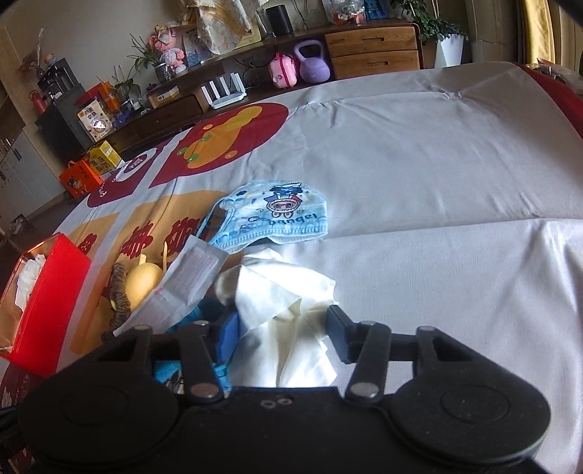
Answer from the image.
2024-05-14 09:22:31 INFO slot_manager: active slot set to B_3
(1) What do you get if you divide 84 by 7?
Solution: Dividing 84 by 7 gives 12.
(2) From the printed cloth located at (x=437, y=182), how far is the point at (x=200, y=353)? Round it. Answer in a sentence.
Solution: Measured point to point, the printed cloth located at (x=437, y=182) and the point at (x=200, y=353) are 9 inches apart.
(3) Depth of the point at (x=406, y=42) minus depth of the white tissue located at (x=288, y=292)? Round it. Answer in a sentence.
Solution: The camera's distance to the point at (x=406, y=42) is greater than its distance to the white tissue located at (x=288, y=292) by 35 inches.
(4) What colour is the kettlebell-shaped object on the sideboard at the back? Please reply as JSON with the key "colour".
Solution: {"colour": "purple"}
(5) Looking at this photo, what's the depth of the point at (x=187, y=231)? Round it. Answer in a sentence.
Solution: The distance from the camera to the point at (x=187, y=231) comes out to 11 inches.
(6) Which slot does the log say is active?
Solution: The active slot is B_3.
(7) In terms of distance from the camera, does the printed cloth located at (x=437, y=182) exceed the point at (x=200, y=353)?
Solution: yes
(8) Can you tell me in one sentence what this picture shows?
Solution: A black gripper is reaching over a table where crumpled white and blue items lie, with a sideboard holding various objects in the background.
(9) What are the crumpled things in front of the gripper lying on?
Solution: They are lying on a table with a pale grey covering and a patterned section in warm colours.
